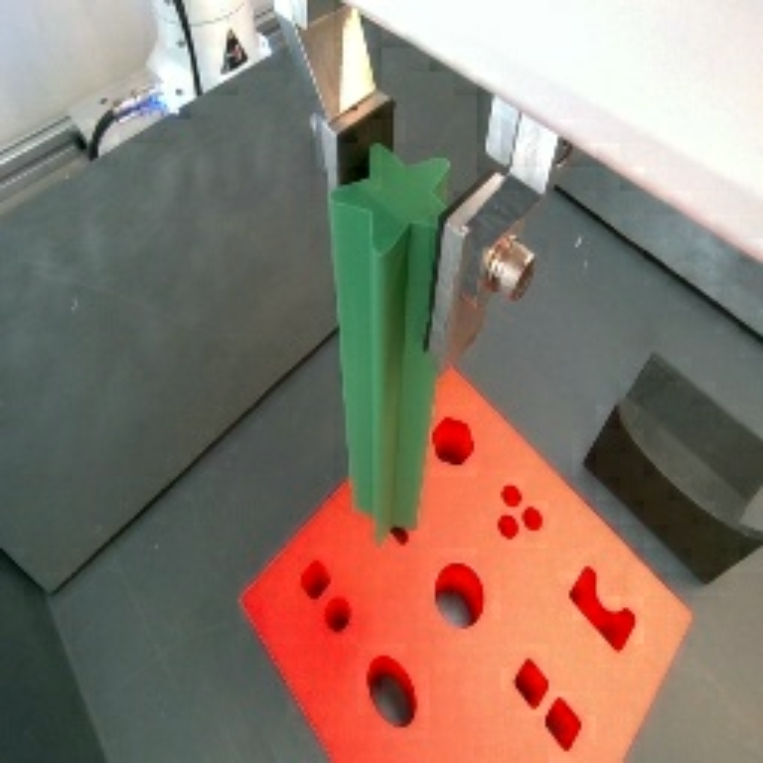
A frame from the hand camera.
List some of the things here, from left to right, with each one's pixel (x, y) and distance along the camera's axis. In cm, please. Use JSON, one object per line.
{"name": "red board with holes", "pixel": [511, 624], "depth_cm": 32.3}
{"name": "black curved block", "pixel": [675, 457], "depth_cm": 42.5}

